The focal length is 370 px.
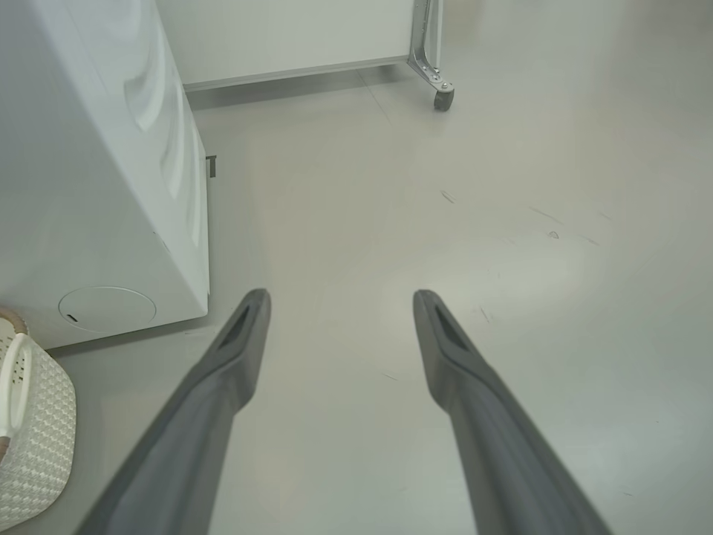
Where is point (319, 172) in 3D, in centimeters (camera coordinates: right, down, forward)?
(-7.7, -19.7, 75.6)

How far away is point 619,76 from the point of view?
3.562ft

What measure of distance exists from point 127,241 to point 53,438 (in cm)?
22.5

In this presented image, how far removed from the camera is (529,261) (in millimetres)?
622

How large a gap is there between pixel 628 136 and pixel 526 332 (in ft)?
2.167

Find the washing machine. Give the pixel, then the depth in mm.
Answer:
(37, 185), 282 mm

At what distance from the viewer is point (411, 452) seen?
0.415 m

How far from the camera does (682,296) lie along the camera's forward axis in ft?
1.888

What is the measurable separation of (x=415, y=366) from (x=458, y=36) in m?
1.242

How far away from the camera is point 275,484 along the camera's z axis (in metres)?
0.389

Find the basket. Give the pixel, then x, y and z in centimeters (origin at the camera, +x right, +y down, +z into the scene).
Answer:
[31, 438], at (-31.4, 16.6, 31.6)

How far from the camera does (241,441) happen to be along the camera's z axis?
1.369 ft

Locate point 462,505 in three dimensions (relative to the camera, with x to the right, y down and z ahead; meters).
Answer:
(0.110, 0.250, 0.384)

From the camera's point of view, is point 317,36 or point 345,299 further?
point 317,36

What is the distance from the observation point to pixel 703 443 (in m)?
0.434

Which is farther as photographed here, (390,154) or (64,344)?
(390,154)

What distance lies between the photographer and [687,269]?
61.6 centimetres

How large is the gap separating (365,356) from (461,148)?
1.812 feet

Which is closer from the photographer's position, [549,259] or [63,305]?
[63,305]
